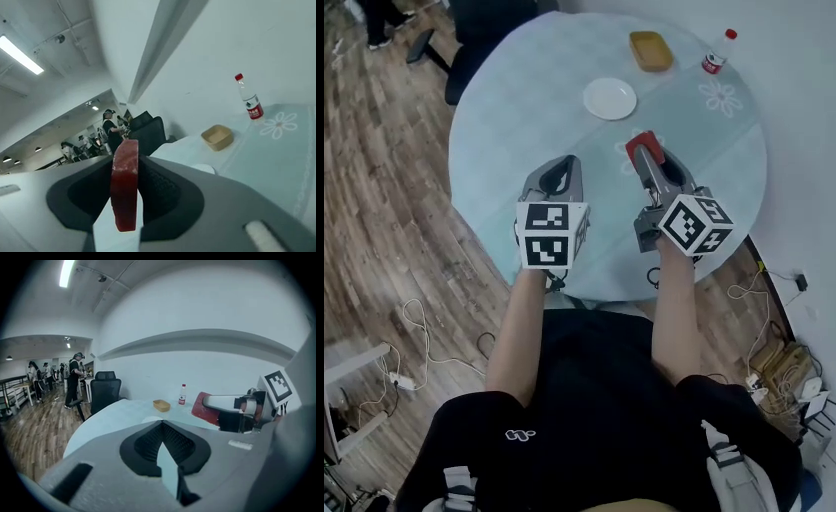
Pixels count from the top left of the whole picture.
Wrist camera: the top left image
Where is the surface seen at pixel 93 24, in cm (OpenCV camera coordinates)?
(-117.0, -200.0, 140.3)

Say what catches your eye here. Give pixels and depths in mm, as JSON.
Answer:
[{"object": "meat", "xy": [125, 186], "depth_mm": 78}]

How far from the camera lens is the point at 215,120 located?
0.900 metres

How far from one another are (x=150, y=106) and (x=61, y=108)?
109.92 inches

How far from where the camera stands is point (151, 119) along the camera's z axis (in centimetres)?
146.7

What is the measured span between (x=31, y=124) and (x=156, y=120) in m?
3.971

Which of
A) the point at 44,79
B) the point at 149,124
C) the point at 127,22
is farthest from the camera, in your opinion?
the point at 44,79

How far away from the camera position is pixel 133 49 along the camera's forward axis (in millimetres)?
935

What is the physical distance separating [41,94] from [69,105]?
1104 mm

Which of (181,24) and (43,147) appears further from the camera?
(43,147)

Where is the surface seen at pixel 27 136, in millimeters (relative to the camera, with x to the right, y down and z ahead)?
(-4216, 630, 2260)

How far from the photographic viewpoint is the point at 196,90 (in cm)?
86.9

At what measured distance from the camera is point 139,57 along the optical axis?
36.82 inches

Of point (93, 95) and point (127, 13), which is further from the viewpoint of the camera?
point (93, 95)

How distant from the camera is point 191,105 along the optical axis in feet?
3.467

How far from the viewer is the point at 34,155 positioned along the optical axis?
3.187 metres

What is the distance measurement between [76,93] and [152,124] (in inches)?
109.92

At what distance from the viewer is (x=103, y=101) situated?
13.859 feet
